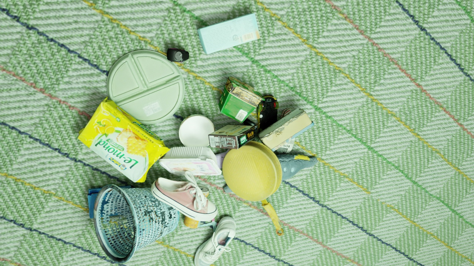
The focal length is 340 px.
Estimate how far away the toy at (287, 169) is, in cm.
117.2
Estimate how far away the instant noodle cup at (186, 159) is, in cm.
106.9
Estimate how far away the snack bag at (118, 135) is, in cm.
100.3
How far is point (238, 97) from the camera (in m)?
1.00
